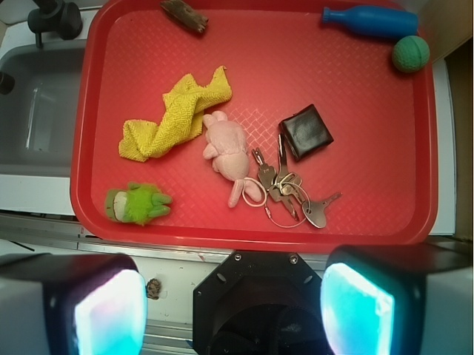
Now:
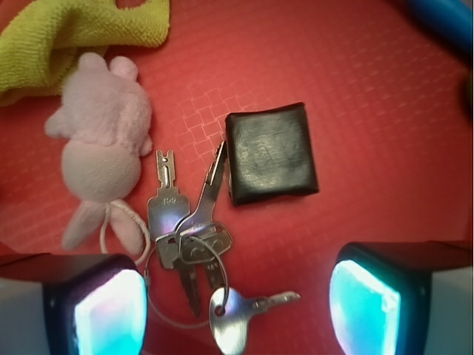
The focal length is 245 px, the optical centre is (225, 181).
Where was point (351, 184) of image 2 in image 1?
[347, 132]
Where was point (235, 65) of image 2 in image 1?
[270, 95]
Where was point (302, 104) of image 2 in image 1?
[312, 104]
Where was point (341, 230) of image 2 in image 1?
[349, 156]
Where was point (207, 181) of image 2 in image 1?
[280, 155]
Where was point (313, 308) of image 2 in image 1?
[350, 197]
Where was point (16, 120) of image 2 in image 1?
[168, 160]
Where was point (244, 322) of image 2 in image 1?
[321, 212]
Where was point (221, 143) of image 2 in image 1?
[279, 135]
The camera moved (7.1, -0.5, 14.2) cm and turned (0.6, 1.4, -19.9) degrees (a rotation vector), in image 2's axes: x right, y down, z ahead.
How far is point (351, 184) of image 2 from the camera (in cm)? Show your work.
Same point in image 1: (347, 132)
Lens distortion: small
Without the rotation = (347, 132) rotated by (-0.6, -1.4, 19.9) degrees = (348, 178)
Shift in y = 178 − 184 = -6 px, too small to triangulate
Depth ≈ 14.4 cm
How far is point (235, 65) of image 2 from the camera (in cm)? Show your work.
Same point in image 1: (270, 95)
Lens distortion: small
Without the rotation = (270, 95) rotated by (-0.6, -1.4, 19.9) degrees = (290, 118)
Shift in x = 290 − 235 = 55 px
Pixels from centre = 290 − 225 = 65 px
Depth = (focal length × move right − pixels from centre × move ahead) / shift = (245 × 7.1 − 65 × 14.2) / 55 = (1739.5 − 923) / 55 = 816.5 / 55 = 14.8 cm
